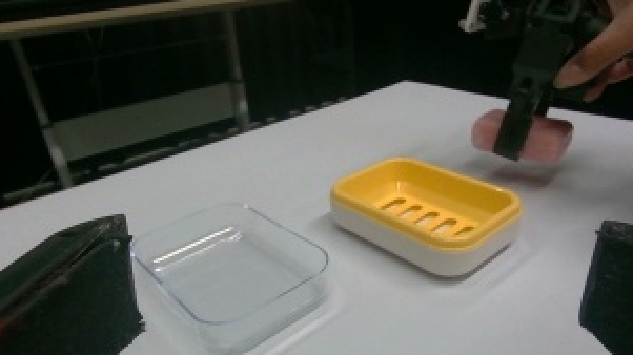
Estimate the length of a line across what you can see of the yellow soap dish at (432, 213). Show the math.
Actual size ≈ 13.6 cm
Opposite edges: (335, 186), (507, 243)
Size in the image = √((507 − 335)² + (243 − 186)²) = 181 px
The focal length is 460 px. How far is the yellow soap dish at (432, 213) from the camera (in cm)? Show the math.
Depth = focal length × actual size ÷ size in the image = 460 × 13.6 ÷ 181 = 34.6 cm
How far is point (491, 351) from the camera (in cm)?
25.4
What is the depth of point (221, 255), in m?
0.354
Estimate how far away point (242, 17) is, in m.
1.979
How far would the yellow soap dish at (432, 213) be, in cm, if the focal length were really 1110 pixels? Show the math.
Depth = focal length × actual size ÷ size in the image = 1110 × 13.6 ÷ 181 = 83.4 cm
